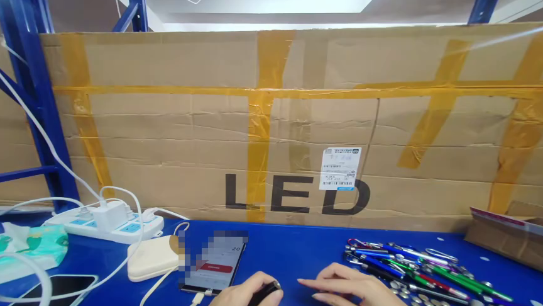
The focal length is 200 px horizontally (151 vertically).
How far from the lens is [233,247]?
35.0cm

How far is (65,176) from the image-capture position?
41.1cm

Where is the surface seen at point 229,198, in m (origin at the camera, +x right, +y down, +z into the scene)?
(-0.102, 0.147, 0.464)

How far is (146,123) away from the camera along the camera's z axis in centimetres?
40.8

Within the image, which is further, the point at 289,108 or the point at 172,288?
the point at 289,108

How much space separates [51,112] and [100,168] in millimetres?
179

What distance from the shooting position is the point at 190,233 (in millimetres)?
392

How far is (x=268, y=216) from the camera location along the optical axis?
0.475m

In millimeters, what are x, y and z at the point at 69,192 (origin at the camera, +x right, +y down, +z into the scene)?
(-487, 124, 416)

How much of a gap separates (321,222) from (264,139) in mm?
303

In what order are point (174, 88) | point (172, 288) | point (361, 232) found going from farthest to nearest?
point (361, 232) → point (174, 88) → point (172, 288)

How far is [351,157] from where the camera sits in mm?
445

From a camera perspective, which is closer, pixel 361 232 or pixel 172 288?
pixel 172 288

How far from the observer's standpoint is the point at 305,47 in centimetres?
40.9

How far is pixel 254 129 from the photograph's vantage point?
0.421 metres

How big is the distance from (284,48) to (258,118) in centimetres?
17.6

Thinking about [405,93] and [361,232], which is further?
[361,232]

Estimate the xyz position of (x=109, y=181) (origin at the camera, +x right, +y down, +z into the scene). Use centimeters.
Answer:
(-39.9, 9.2, 43.9)

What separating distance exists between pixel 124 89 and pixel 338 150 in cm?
47.6

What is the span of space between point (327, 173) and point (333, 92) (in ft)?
0.721

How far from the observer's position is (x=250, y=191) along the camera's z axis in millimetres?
459

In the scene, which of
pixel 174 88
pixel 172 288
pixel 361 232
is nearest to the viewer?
pixel 172 288

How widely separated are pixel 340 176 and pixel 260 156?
0.189 metres
